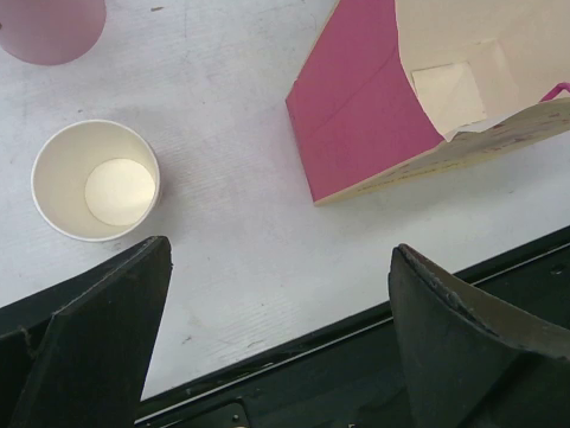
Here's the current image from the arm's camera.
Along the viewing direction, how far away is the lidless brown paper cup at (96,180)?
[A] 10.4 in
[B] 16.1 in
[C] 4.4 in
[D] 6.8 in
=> [B] 16.1 in
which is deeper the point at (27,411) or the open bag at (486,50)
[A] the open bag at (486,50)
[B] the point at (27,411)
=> [A] the open bag at (486,50)
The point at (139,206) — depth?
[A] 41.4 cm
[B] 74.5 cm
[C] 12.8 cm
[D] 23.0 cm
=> [A] 41.4 cm
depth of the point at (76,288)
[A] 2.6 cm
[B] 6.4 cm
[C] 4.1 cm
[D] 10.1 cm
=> [D] 10.1 cm
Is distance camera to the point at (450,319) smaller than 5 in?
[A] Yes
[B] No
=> [A] Yes
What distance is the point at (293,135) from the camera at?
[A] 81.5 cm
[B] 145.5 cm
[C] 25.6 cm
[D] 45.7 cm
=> [D] 45.7 cm
